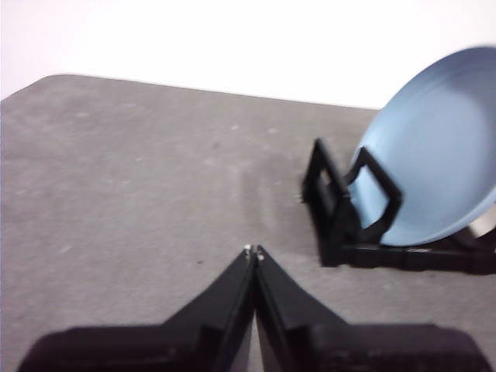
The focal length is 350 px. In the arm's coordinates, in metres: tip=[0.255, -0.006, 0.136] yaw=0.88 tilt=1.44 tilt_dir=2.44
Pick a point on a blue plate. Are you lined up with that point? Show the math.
Blue plate: pixel (434, 171)
Spot straight below the gripper: below the picture
Error right in the picture: about 0.184 m
Error up in the picture: about 0.211 m
Picture right, in the arm's axes = (cos(yaw), sin(yaw)) = (cos(0.88), sin(0.88)) = (0.637, 0.771)
Picture up, in the arm's axes = (-sin(yaw), cos(yaw)) = (-0.771, 0.637)
Move = error right * picture right + error up * picture up = 0.184 * (0.637, 0.771) + 0.211 * (-0.771, 0.637) = (-0.045, 0.276) m
Goal = tip + move = (0.255, -0.006) + (-0.045, 0.276) = (0.210, 0.270) m
Distance to move = sqrt((-0.045)^2 + 0.276^2) = 0.280 m
Lined up (within 0.02 m)? 0.280 >= 0.02, so no
